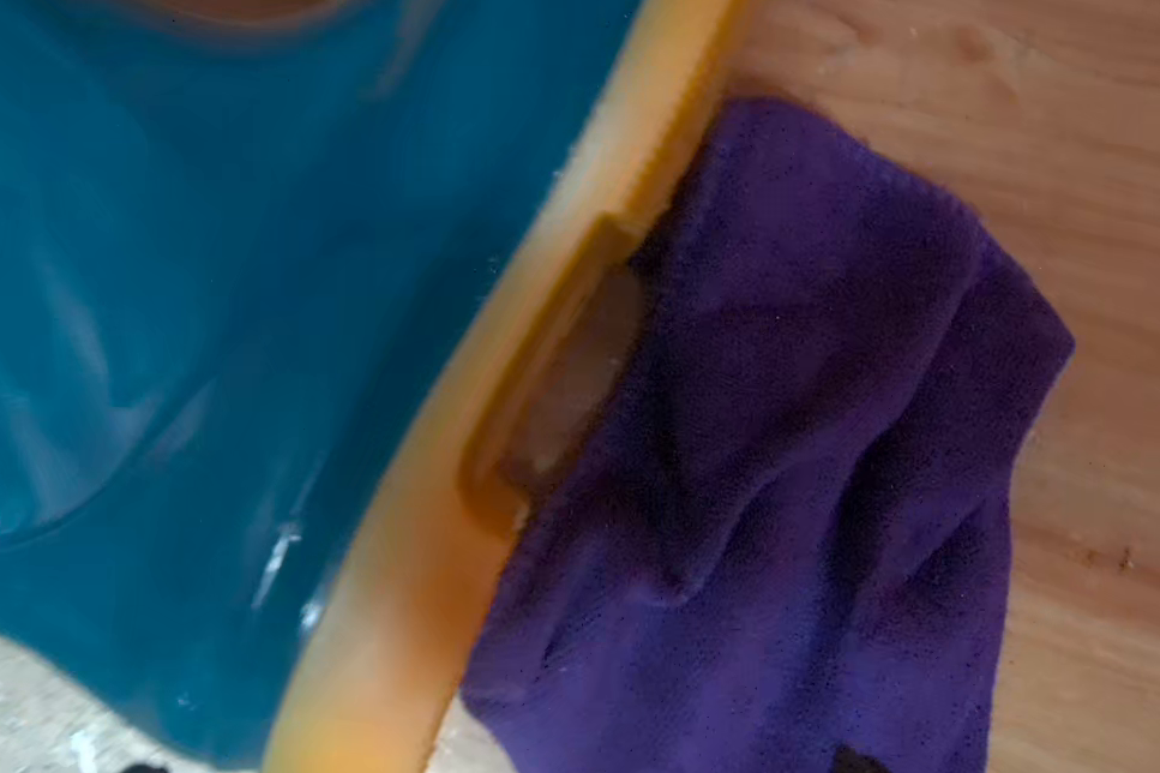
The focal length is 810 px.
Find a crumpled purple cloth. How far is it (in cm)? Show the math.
Location: (773, 517)
Edge pixels: (587, 435), (1007, 612)
Size in the image = √((1007 − 587)² + (612 − 435)²) = 456 px
Actual size ≈ 10.6 cm
Distance from the camera = focal length × actual size / size in the image = 810 × 10.6 / 456 = 18.8 cm
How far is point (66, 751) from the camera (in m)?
0.197
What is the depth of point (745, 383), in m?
0.183
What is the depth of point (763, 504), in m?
0.181
